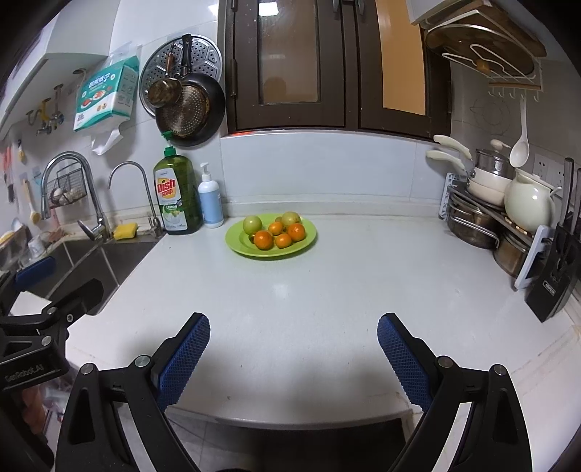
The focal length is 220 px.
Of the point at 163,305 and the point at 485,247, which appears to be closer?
the point at 163,305

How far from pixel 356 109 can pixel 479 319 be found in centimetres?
64.1

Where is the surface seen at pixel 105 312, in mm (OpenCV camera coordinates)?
(-377, 127, 317)

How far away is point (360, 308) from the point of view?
34.5 centimetres

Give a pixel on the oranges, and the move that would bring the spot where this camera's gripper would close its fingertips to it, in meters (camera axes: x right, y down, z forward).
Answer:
(263, 240), offset (-0.065, -0.056, 0.350)

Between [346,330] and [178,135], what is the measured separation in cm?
63.8

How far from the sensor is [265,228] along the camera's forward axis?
58.9 centimetres

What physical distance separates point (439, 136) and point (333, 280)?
51.9 cm

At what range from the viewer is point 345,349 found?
279 millimetres

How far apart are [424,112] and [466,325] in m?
0.673

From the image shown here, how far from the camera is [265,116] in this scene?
1.943 ft

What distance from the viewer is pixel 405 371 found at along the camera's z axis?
7.6 centimetres

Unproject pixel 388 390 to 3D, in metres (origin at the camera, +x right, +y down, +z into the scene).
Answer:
(0.117, 0.174, 0.217)

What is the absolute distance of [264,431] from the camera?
0.644 ft

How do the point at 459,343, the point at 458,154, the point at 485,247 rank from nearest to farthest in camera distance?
the point at 459,343, the point at 485,247, the point at 458,154

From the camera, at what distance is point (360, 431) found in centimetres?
19.4

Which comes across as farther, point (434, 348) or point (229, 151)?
point (229, 151)

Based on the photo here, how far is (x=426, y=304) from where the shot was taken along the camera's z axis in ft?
1.104
